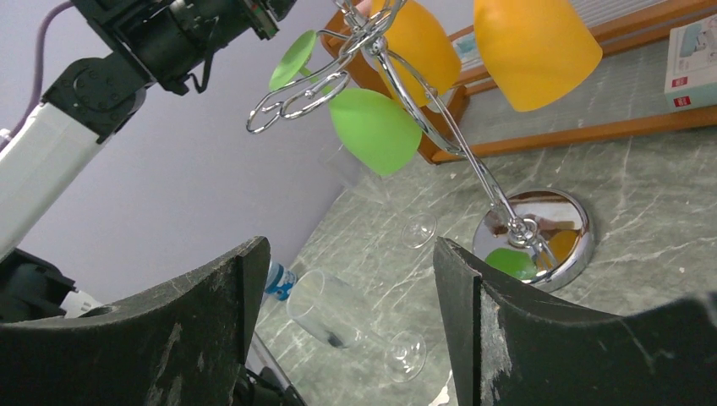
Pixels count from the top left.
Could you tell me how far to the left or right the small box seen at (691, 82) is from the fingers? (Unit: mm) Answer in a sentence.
Compared with the fingertips, the small box seen at (691, 82) sits off to the side by 344 millimeters to the right.
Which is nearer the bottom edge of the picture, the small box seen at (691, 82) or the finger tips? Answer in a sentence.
The finger tips are closer to the bottom edge than the small box seen at (691, 82).
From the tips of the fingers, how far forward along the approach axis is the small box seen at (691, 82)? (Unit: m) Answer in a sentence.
Ignoring sideways offset, the small box seen at (691, 82) is ahead of the fingertips along the gripper's pointing direction by 0.258 meters.
